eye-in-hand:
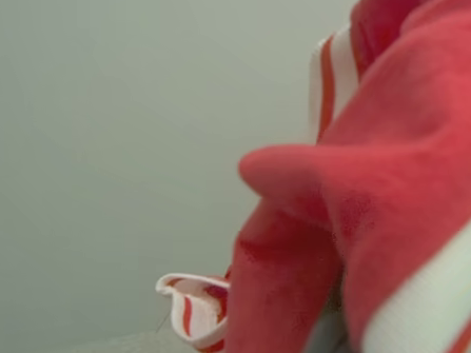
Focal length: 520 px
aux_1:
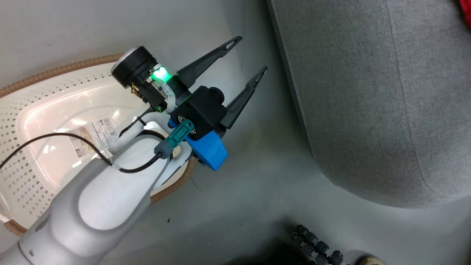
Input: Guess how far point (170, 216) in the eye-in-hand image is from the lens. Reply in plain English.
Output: The z-distance from the camera to point (170, 216) in the eye-in-hand image is 65.4 centimeters.
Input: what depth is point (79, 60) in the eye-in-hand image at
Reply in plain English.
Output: The depth of point (79, 60) in the eye-in-hand image is 54.2 centimeters.
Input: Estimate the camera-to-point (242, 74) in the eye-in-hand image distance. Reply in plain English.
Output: In camera coordinates, point (242, 74) in the eye-in-hand image has a depth of 61.8 centimeters.
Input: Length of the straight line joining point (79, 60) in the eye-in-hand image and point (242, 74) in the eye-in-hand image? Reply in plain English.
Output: In the real scene, point (79, 60) in the eye-in-hand image and point (242, 74) in the eye-in-hand image are separated by 16.4 centimeters, point to point.
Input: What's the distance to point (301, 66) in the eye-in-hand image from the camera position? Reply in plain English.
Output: Point (301, 66) in the eye-in-hand image lies at roughly 64.5 centimeters from the camera.
